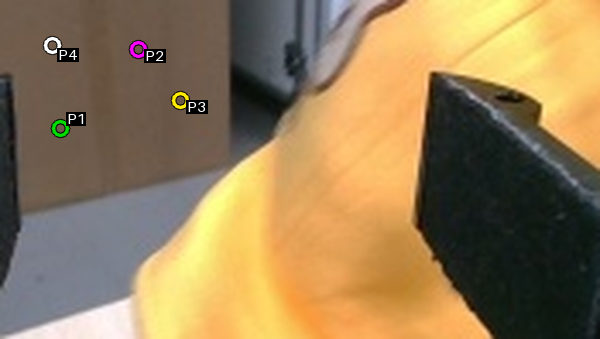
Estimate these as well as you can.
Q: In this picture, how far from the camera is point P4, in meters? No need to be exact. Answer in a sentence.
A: Along the camera's viewing axis, point P4 is 1.6 meters out.
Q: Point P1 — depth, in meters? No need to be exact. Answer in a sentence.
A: Point P1 is at a depth of 1.7 meters.
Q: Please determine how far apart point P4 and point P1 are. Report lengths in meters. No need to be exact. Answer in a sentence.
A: Measured in 3D, the distance from point P4 to point P1 is 0.2 meters.
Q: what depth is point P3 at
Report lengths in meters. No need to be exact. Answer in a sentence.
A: The distance between the lens and point P3 is 1.9 meters.
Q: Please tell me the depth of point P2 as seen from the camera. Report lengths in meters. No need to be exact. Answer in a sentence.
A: From where the picture was taken, point P2 is about 1.8 meters away.
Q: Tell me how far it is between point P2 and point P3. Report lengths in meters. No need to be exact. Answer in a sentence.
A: The segment joining point P2 and point P3 has a length of 0.2 meters.
